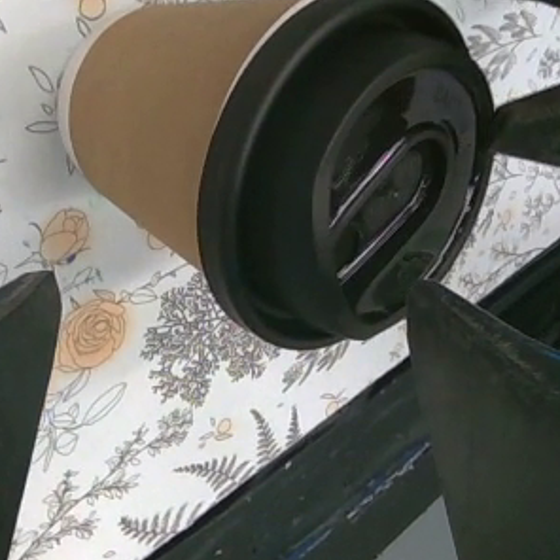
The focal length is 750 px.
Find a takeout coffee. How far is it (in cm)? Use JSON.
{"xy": [286, 139], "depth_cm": 14.7}
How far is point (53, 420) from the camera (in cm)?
25.9
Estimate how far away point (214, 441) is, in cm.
31.9
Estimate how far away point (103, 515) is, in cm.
28.7
